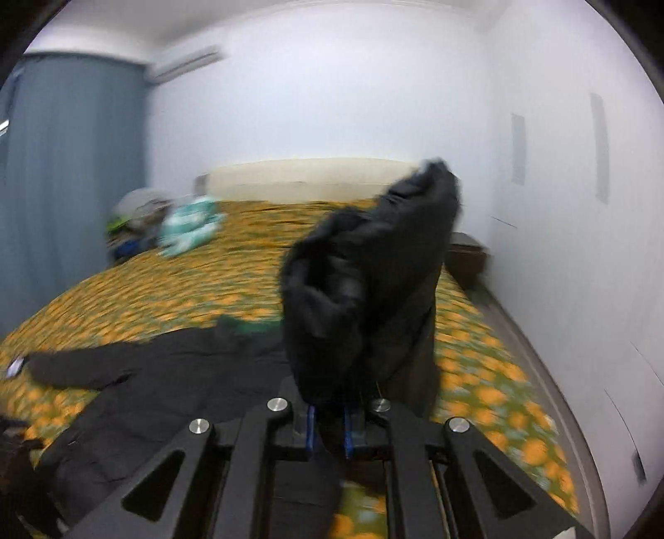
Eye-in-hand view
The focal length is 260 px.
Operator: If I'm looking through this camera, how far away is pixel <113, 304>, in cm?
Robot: 73.0 cm
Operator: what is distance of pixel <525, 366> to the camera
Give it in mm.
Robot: 978 mm
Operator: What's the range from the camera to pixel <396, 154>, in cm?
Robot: 156.1 cm
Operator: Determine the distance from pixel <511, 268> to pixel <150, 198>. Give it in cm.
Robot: 290.0 cm
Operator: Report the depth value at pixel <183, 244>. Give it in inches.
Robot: 52.9 in
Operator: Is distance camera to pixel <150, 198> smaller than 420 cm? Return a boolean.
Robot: true
